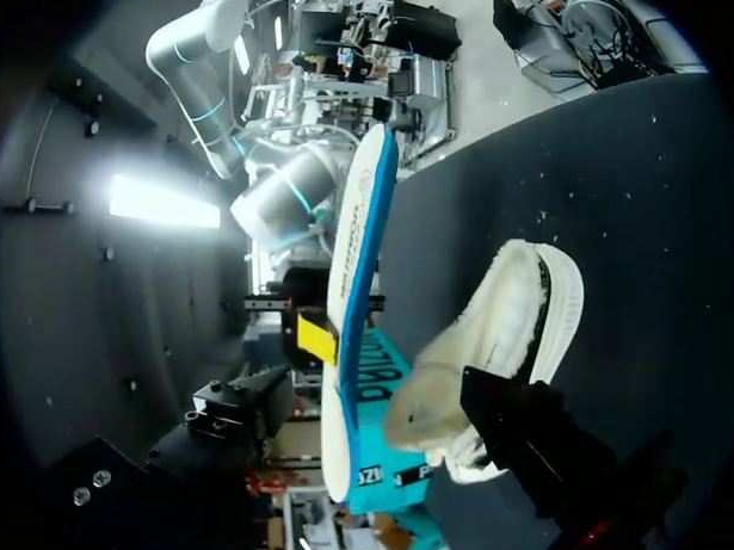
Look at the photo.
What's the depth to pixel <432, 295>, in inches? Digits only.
15.7
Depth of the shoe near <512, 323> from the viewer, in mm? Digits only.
203
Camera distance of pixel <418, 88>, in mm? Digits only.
1451
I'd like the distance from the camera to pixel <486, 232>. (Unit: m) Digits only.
0.262
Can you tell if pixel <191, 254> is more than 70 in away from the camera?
Yes
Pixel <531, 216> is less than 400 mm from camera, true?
Yes
